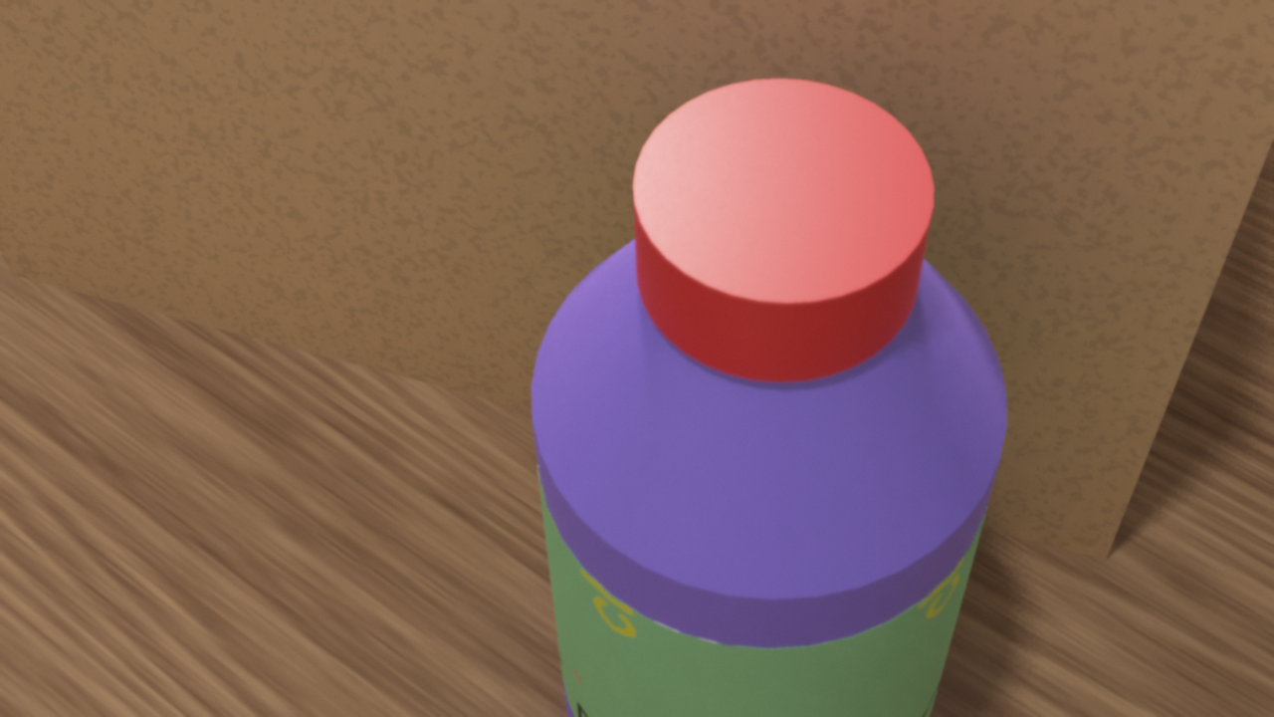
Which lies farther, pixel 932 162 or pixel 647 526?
pixel 932 162

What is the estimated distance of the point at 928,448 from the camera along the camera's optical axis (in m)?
0.186

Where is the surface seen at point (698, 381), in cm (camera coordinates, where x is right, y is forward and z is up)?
(0.6, 17.9, -0.2)

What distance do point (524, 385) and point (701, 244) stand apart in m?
0.127

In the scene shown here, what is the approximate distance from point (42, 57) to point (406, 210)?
6.0 centimetres

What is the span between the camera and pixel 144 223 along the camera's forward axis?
291 mm

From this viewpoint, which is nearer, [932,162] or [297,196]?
[932,162]

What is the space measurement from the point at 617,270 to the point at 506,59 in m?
0.050

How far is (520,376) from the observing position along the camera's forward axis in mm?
291

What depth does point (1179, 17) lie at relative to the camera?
0.628 ft

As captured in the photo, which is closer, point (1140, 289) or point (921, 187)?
point (921, 187)

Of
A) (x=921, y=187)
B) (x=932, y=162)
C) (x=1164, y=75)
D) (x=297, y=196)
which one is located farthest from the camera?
(x=297, y=196)

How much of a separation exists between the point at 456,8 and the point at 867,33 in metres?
0.055

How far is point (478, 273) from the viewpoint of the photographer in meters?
0.272

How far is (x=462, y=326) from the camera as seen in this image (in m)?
0.285

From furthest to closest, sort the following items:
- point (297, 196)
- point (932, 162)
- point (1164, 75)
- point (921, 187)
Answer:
point (297, 196) > point (932, 162) > point (1164, 75) > point (921, 187)

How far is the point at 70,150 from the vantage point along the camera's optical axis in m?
0.281

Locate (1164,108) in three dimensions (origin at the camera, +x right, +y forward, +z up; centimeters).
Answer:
(6.1, 20.2, 2.9)

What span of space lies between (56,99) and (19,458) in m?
0.064

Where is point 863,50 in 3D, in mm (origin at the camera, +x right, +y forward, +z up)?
(27, 210, 37)

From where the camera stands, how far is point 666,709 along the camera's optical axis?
21.4 cm

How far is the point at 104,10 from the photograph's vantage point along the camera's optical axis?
0.820ft
